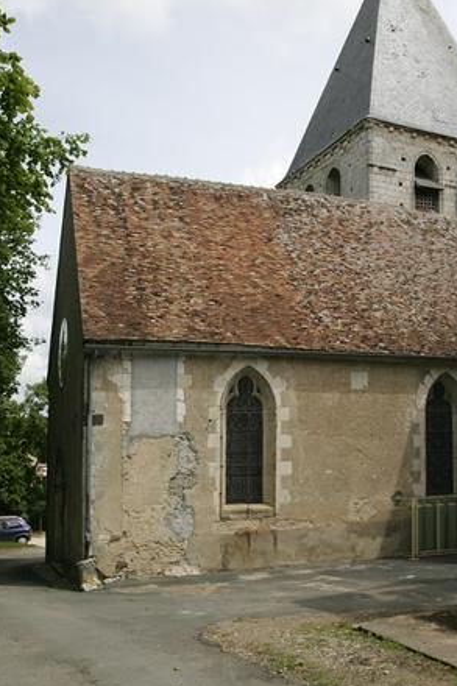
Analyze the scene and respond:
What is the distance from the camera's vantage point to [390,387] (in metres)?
15.4

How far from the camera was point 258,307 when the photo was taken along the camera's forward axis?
15.2 m

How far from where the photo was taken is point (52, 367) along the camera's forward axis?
20323mm

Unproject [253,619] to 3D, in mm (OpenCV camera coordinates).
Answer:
(305, 3409, 8942)

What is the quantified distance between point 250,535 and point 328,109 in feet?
69.2

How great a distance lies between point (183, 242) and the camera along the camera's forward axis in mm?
16159

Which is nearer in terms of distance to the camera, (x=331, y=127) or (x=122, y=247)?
(x=122, y=247)

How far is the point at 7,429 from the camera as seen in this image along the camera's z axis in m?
26.5

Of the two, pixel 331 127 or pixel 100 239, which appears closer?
pixel 100 239

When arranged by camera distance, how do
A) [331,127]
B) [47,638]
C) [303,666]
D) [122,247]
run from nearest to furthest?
1. [303,666]
2. [47,638]
3. [122,247]
4. [331,127]

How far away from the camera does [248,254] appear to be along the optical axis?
54.1ft

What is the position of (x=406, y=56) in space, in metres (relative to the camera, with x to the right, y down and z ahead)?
(6.89, -11.05, 29.10)

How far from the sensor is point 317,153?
29.1 meters

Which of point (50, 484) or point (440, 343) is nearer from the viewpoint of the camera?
point (440, 343)

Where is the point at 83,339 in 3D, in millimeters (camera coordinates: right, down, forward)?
(-2618, -63, 13530)

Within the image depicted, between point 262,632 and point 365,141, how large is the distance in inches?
831

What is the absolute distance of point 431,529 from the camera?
15196 millimetres

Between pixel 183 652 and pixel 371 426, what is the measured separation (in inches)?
335

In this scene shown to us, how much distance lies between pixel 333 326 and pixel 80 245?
17.7 ft

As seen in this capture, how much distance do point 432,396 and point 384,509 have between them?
2.82 m

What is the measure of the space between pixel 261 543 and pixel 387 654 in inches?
286

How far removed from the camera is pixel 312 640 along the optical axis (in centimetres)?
759

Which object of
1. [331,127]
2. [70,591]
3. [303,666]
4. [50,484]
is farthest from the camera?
[331,127]
